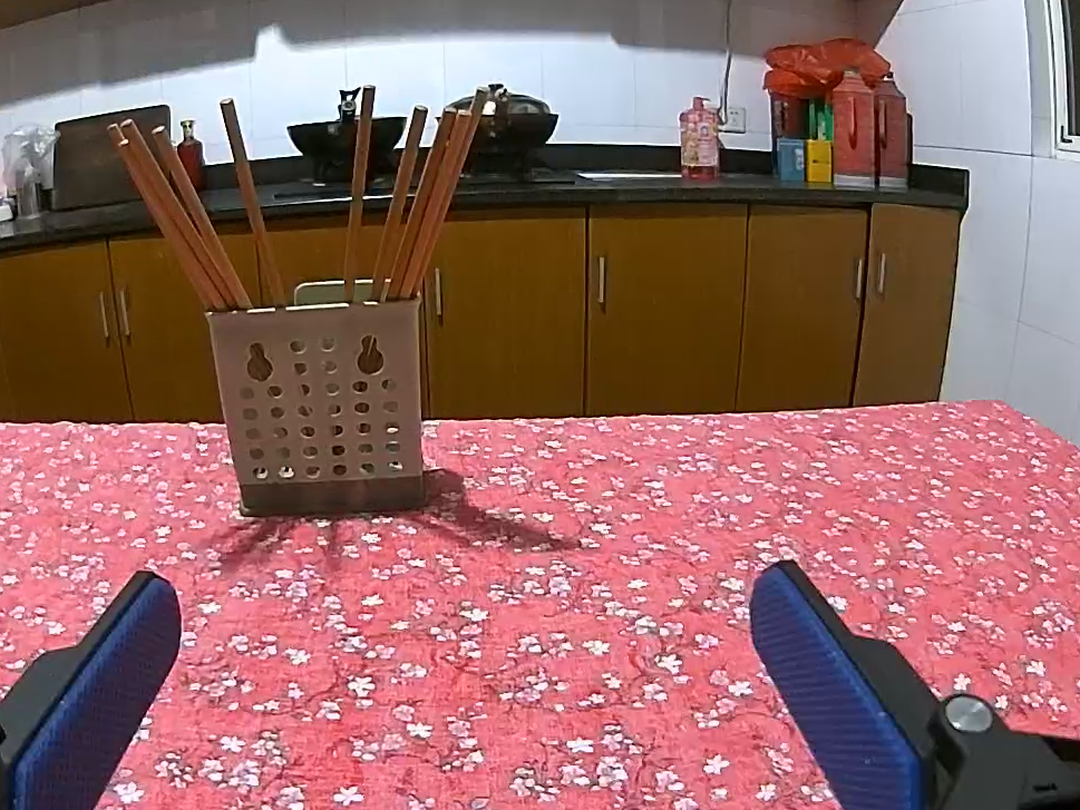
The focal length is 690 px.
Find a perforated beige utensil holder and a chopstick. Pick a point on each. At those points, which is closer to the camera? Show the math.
Perforated beige utensil holder: at (315, 382), depth ≈ 41.7 cm
Chopstick: at (167, 156), depth ≈ 33.3 cm
Comparison: 33.3 < 41.7
Answer: chopstick
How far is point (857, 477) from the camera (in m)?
0.47
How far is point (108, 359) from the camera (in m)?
1.54
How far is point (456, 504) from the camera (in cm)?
45.8
